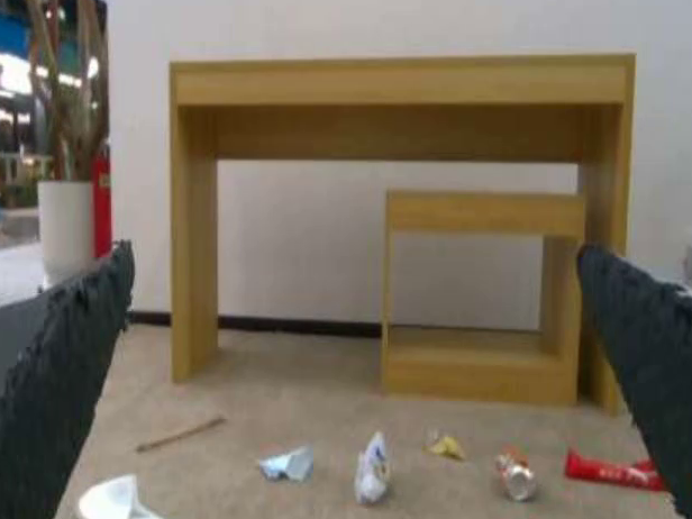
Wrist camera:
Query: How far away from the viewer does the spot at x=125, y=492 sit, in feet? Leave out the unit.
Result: 3.2
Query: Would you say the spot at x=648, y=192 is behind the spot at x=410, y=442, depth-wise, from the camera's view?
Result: Yes
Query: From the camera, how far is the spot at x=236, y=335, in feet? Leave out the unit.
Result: 7.1
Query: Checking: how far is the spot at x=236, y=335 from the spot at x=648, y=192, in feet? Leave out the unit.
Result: 5.3
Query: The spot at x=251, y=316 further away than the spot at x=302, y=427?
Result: Yes
